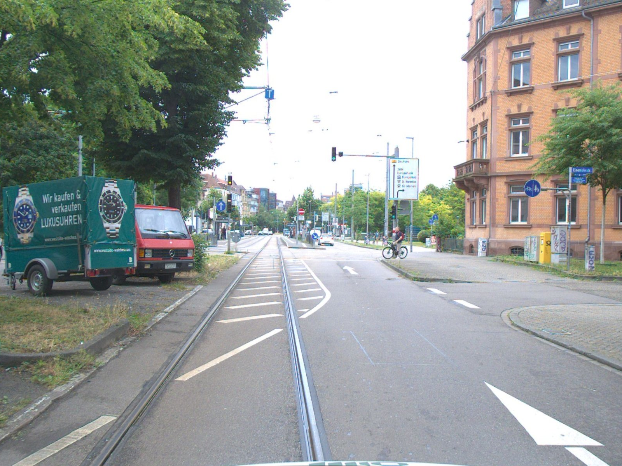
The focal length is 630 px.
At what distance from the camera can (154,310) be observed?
1136cm

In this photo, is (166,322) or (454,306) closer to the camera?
(166,322)

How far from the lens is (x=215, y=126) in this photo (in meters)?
18.2

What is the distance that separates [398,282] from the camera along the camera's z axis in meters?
18.9

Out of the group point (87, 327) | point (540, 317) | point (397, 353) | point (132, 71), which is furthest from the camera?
point (540, 317)

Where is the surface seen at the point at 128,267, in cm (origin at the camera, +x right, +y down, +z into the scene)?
(-387, 70, 1345)

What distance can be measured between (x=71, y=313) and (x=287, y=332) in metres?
3.28

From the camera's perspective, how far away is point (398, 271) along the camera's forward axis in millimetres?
24399

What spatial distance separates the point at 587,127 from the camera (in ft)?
79.2

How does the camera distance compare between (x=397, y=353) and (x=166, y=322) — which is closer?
(x=397, y=353)

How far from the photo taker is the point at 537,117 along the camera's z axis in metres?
34.4

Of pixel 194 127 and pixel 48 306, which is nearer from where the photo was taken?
pixel 48 306

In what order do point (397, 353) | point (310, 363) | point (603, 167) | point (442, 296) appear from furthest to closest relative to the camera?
point (603, 167), point (442, 296), point (397, 353), point (310, 363)

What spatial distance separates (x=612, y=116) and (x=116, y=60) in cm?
1947

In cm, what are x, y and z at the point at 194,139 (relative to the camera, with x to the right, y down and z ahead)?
(-331, -251, 1783)

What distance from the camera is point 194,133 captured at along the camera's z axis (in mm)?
18361

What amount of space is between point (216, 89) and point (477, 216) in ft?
82.8

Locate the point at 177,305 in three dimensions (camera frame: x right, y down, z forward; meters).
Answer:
(-2.59, 1.34, 12.20)

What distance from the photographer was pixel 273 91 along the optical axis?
68.6 ft

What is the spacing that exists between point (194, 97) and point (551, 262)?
1517 cm

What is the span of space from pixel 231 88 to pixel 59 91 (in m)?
13.6

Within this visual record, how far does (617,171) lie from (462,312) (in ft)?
48.3

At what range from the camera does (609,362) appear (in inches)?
308
